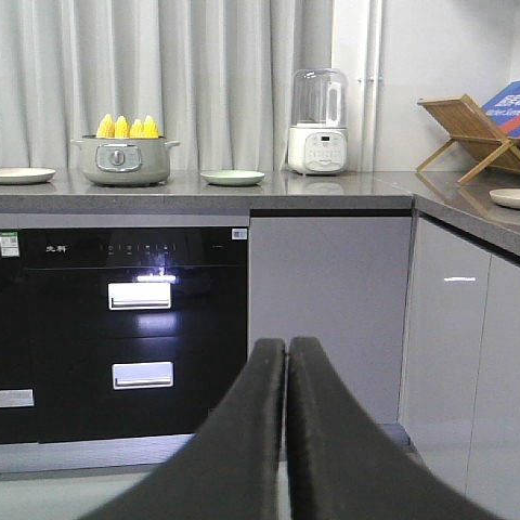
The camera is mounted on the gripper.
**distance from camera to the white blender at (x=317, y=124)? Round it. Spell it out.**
One hundred ninety centimetres.

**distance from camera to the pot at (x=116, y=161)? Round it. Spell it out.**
One hundred forty-seven centimetres.

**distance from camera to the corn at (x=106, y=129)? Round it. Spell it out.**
One hundred sixty-one centimetres.

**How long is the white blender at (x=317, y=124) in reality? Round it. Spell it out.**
Thirty-seven centimetres.

